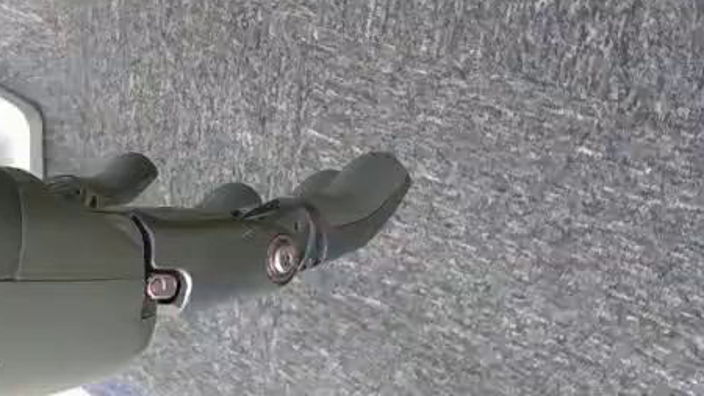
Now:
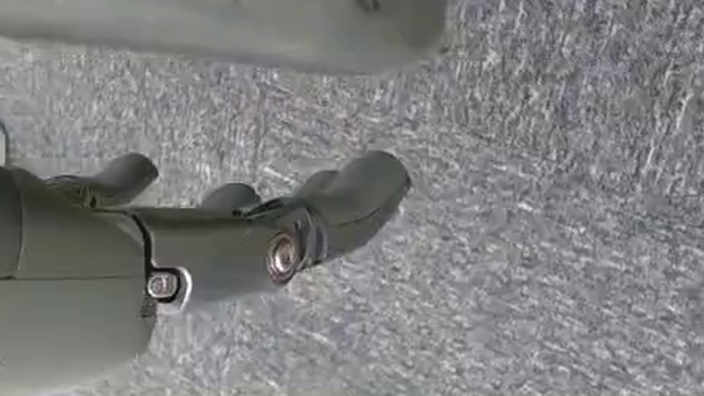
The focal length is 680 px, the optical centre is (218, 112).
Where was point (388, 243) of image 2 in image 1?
[440, 199]
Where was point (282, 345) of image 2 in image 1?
[332, 311]
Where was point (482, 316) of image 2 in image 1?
[543, 269]
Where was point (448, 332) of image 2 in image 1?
[506, 287]
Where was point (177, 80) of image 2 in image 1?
[214, 47]
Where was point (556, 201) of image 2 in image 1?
[619, 142]
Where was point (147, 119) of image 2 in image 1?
[185, 89]
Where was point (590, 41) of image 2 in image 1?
out of view
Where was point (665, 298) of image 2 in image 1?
out of view
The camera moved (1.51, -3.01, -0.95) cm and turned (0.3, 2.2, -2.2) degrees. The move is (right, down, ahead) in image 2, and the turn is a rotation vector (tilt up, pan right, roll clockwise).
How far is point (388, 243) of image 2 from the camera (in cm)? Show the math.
Same point in image 1: (440, 199)
Lens distortion: small
Corrected for the turn = (440, 199) rotated by (-0.3, -2.2, 2.2) degrees = (408, 209)
Shift in y = 209 - 243 = -34 px
Pixels from centre = 209 - 112 = 97 px
Depth = (focal length * move down - pixels from centre * move ahead) / shift = (680 * (-3.01) - 97 * (-0.95)) / (-34) = (-2046.8 - (-92.15)) / (-34) = -1954.65 / (-34) = 57.5 cm
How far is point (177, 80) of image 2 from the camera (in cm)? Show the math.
Same point in image 1: (214, 47)
Lens distortion: small
Corrected for the turn = (214, 47) rotated by (-0.3, -2.2, 2.2) degrees = (190, 50)
Shift in y = 50 - 80 = -30 px
Pixels from centre = 50 - 112 = -62 px
Depth = (focal length * move down - pixels from centre * move ahead) / shift = (680 * (-3.01) - (-62) * (-0.95)) / (-30) = (-2046.8 - 58.9) / (-30) = -2105.7 / (-30) = 70.2 cm
